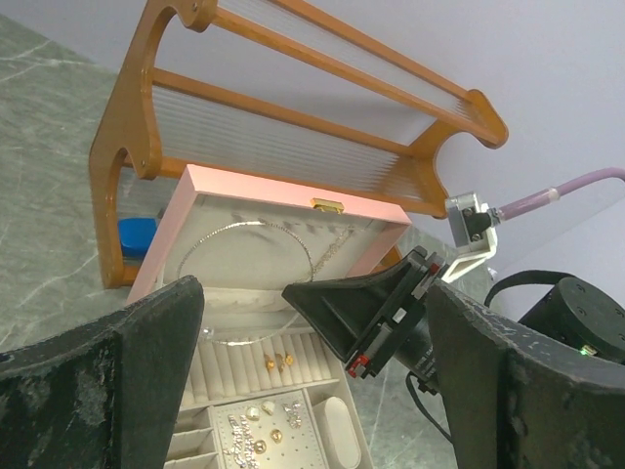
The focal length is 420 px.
Can you tell me whether the surface at (515, 262) or the surface at (566, 45) is closer to the camera? Answer in a sentence.
Of the two, the surface at (515, 262) and the surface at (566, 45), the one nearest the camera is the surface at (566, 45).
Can you tell me whether the surface at (489, 156) or the surface at (115, 442) is closer to the camera? Answer in a sentence.
Of the two, the surface at (489, 156) and the surface at (115, 442), the one nearest the camera is the surface at (115, 442).
Can you tell me whether the surface at (562, 41) or the surface at (101, 299) is closer to the camera? Answer in a sentence.
Of the two, the surface at (562, 41) and the surface at (101, 299), the one nearest the camera is the surface at (101, 299).
Looking at this photo, what's the depth of the surface at (237, 137)? Answer in a sentence.
Along the camera's viewing axis, the surface at (237, 137) is 49.7 centimetres out.
In the actual world, the surface at (489, 156) is how far from the surface at (237, 137)? Answer in a sentence.
The surface at (489, 156) and the surface at (237, 137) are 51.9 centimetres apart.
